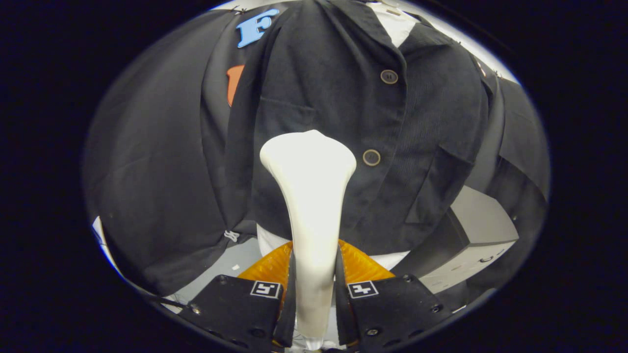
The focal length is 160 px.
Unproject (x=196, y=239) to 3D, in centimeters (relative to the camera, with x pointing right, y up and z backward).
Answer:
(-64.5, -36.7, -58.5)

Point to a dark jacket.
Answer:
(344,122)

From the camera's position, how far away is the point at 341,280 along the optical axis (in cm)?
7.3

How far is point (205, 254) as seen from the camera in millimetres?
614

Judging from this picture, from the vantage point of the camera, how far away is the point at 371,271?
0.08 m

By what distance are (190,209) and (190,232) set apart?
15.9 centimetres

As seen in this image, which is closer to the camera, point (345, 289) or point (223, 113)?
point (345, 289)

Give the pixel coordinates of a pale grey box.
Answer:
(471, 245)

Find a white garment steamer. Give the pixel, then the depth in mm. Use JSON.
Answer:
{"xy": [309, 196], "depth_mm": 115}

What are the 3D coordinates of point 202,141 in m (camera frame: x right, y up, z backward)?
(-0.474, 0.172, -0.497)

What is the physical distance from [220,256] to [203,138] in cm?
71.9

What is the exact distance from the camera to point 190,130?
41.9cm

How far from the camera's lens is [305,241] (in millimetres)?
106

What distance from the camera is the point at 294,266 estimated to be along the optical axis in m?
0.09

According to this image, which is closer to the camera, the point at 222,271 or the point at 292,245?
the point at 292,245

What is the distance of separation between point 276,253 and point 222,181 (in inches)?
26.36

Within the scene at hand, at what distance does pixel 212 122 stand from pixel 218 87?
16.9cm

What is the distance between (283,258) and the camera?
101 millimetres

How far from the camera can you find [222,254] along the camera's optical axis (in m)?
0.67

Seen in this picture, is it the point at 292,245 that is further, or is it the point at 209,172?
the point at 209,172
